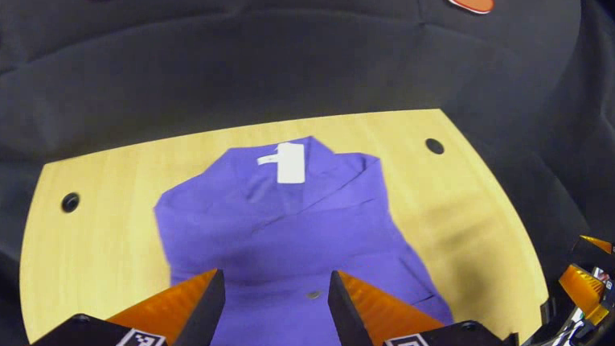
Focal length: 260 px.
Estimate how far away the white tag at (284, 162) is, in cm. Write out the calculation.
Real size ≈ 9.3 cm
Endpoints: (257, 162), (304, 162)
Size in the image = 304 − 257 = 47 px
Depth = focal length × real size / size in the image = 260 × 9.3 / 47 = 51.4 cm
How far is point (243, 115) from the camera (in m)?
0.528
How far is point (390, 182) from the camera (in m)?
0.481
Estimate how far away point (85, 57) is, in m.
0.274
